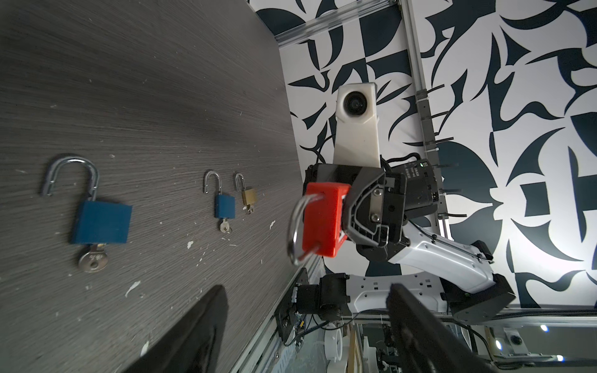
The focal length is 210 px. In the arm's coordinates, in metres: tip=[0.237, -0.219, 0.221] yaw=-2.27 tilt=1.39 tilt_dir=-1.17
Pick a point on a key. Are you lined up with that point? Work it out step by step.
Key: pixel (94, 260)
Going straight down, the gripper lands at: (40, 316)
Offset right in the image ≈ 0.010 m
Offset up in the image ≈ 0.039 m
Image right, in the arm's axes = (cos(yaw), sin(yaw)) = (cos(-2.27), sin(-2.27)) = (-0.644, -0.765)
Image up, in the arm's axes = (-sin(yaw), cos(yaw)) = (0.765, -0.644)
Move = offset right × image right + offset up × image up = 0.010 × (-0.644, -0.765) + 0.039 × (0.765, -0.644) = (0.023, -0.033) m
Goal = tip + move = (0.237, -0.219) + (0.023, -0.033) = (0.260, -0.252) m
Length of the move = √(0.023² + (-0.033)²) = 0.040 m
Lined up (within 0.02 m)? 0.040 ≥ 0.02, so no
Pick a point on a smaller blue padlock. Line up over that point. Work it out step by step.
Smaller blue padlock: pixel (224, 201)
Going straight down, the gripper lands at: (40, 316)
Offset right in the image ≈ 0.136 m
Offset up in the image ≈ 0.157 m
Image right, in the arm's axes = (cos(yaw), sin(yaw)) = (cos(-2.27), sin(-2.27)) = (-0.644, -0.765)
Image up, in the arm's axes = (-sin(yaw), cos(yaw)) = (0.765, -0.644)
Move = offset right × image right + offset up × image up = 0.136 × (-0.644, -0.765) + 0.157 × (0.765, -0.644) = (0.033, -0.205) m
Goal = tip + move = (0.237, -0.219) + (0.033, -0.205) = (0.270, -0.424) m
Length of the move = √(0.033² + (-0.205)²) = 0.208 m
Lined up to begin with (within 0.02 m)? 0.208 ≥ 0.02, so no
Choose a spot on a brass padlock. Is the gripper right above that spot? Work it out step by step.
Brass padlock: pixel (249, 195)
Going straight down, the gripper lands at: (40, 316)
Offset right in the image ≈ 0.202 m
Offset up in the image ≈ 0.205 m
Image right, in the arm's axes = (cos(yaw), sin(yaw)) = (cos(-2.27), sin(-2.27)) = (-0.644, -0.765)
Image up, in the arm's axes = (-sin(yaw), cos(yaw)) = (0.765, -0.644)
Move = offset right × image right + offset up × image up = 0.202 × (-0.644, -0.765) + 0.205 × (0.765, -0.644) = (0.027, -0.287) m
Goal = tip + move = (0.237, -0.219) + (0.027, -0.287) = (0.264, -0.506) m
Length of the move = √(0.027² + (-0.287)²) = 0.288 m
Lined up (within 0.02 m)? 0.288 ≥ 0.02, so no
